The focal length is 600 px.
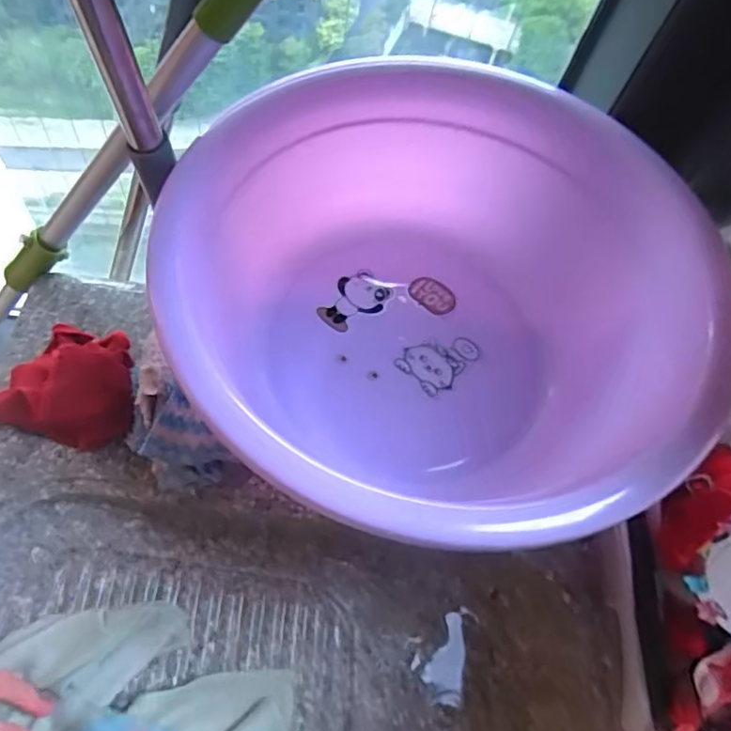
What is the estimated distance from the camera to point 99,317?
539mm

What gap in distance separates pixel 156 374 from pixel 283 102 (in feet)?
0.810

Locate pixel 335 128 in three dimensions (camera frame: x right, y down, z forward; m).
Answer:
(-0.027, -0.214, 0.520)

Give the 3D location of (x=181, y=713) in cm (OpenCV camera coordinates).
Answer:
(-13.7, 25.3, 44.8)

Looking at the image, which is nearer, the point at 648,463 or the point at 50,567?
the point at 648,463

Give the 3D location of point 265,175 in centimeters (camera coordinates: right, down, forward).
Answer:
(-8.9, -16.9, 50.6)

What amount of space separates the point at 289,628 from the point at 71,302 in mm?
352

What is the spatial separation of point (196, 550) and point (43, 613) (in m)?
0.123

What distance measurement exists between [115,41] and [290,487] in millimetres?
282

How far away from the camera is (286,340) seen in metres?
0.549

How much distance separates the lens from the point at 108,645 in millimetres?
431

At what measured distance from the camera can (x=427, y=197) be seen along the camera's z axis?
1.962 feet

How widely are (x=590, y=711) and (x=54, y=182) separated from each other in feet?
3.723

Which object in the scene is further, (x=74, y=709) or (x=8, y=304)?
(x=8, y=304)

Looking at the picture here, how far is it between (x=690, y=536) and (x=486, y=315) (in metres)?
0.243

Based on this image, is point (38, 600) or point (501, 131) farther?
point (501, 131)

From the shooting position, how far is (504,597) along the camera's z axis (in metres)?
0.564

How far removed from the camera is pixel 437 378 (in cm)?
55.0

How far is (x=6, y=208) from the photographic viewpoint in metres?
1.091

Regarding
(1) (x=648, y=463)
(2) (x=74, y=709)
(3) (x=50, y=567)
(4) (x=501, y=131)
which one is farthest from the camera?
(4) (x=501, y=131)

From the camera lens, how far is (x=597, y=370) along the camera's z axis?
20.24 inches

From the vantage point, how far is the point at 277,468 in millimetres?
333

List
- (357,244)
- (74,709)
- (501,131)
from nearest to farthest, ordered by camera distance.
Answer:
(74,709), (501,131), (357,244)
